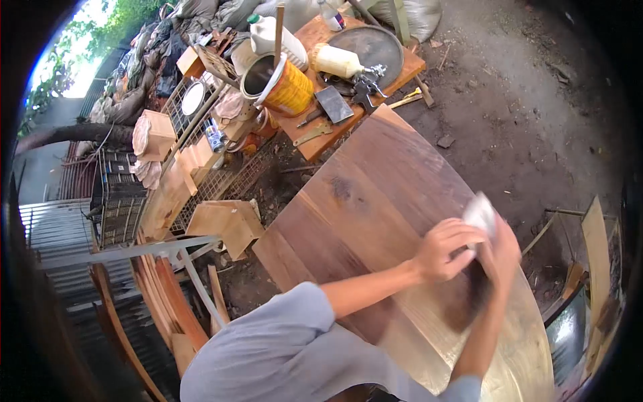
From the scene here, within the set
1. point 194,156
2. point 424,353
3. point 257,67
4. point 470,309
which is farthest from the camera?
point 194,156

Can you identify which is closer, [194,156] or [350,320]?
[350,320]

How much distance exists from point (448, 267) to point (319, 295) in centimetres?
21.9

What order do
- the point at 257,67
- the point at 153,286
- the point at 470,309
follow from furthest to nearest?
the point at 153,286 > the point at 257,67 > the point at 470,309

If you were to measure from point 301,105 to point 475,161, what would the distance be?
3.660 ft

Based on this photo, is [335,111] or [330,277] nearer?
[330,277]

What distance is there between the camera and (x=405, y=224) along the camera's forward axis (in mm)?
414

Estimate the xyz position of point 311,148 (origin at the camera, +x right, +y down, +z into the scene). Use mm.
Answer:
(-39, -203, 648)

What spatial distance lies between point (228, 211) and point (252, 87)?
1.09 metres

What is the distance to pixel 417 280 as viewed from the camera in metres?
0.32

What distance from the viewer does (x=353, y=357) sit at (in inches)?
10.85

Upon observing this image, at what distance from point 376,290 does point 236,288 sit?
6.479ft

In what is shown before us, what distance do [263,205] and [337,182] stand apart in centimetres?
135.9

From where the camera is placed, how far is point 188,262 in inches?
60.23

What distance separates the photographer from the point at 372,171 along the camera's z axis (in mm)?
441

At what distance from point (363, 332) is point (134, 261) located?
279.0 centimetres

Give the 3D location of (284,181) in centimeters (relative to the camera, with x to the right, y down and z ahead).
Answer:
(-31.1, -23.8, 161.6)

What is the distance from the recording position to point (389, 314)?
0.44 m

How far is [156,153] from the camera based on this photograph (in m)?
0.71

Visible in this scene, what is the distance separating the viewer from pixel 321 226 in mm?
496

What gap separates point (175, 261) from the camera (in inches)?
61.85

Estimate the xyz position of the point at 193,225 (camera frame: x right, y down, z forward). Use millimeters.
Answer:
(-1110, 129, 1495)
